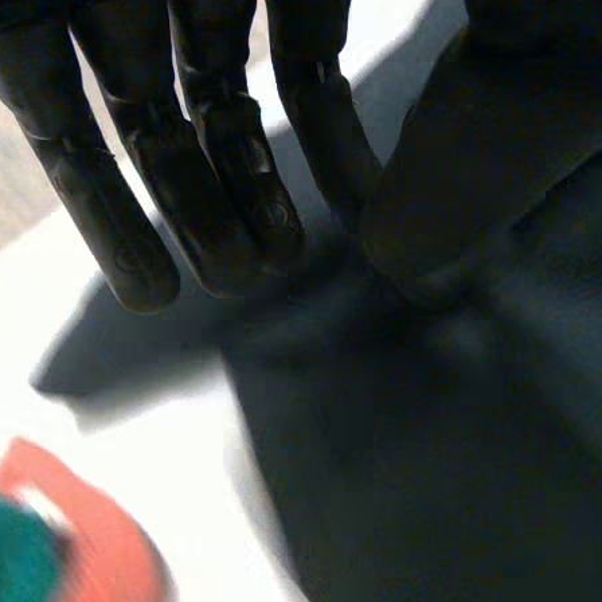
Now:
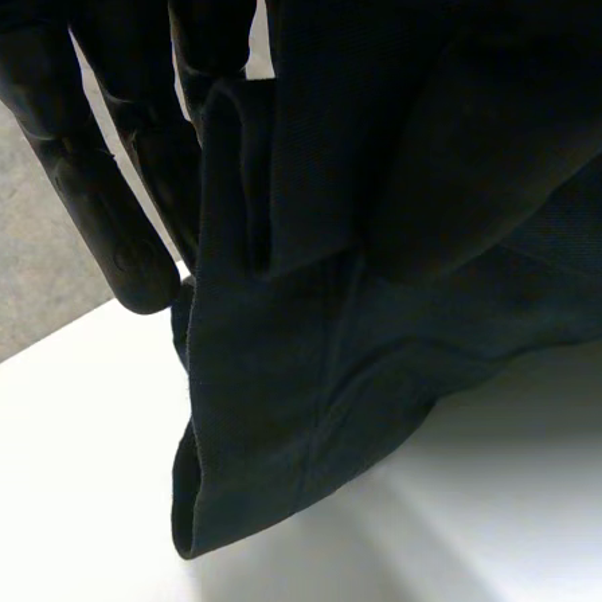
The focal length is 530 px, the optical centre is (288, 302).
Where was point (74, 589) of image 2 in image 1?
[3, 404]
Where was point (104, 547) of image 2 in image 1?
[25, 378]
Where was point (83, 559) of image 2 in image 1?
[11, 388]
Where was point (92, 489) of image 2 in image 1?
[20, 348]
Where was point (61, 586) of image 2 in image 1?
out of view
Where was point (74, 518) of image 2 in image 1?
[7, 367]
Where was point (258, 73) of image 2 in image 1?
out of view
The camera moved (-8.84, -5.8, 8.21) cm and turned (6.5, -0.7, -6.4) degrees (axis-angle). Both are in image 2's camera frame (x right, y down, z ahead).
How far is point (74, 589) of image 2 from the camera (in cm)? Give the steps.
Same point in image 1: (3, 404)
Lens distortion: small
With the camera's turn undone = (3, 404) rotated by (-6.5, 0.7, 6.4) degrees = (-9, 434)
Shift in y = 434 - 589 = -155 px
Pixels from centre = 434 - 302 = 132 px
Depth = (focal length × move down - pixels from centre × move ahead) / shift = (530 × (-5.8) - 132 × 8.21) / (-155) = (-3074 - 1083.72) / (-155) = -4157.72 / (-155) = 26.8 cm
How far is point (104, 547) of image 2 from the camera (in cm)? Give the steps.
Same point in image 1: (25, 378)
Lens distortion: small
With the camera's turn undone = (25, 378) rotated by (-6.5, 0.7, 6.4) degrees = (18, 410)
Shift in y = 410 - 547 = -137 px
Pixels from centre = 410 - 302 = 108 px
Depth = (focal length × move down - pixels from centre × move ahead) / shift = (530 × (-5.8) - 108 × 8.21) / (-137) = (-3074 - 886.68) / (-137) = -3960.68 / (-137) = 28.9 cm
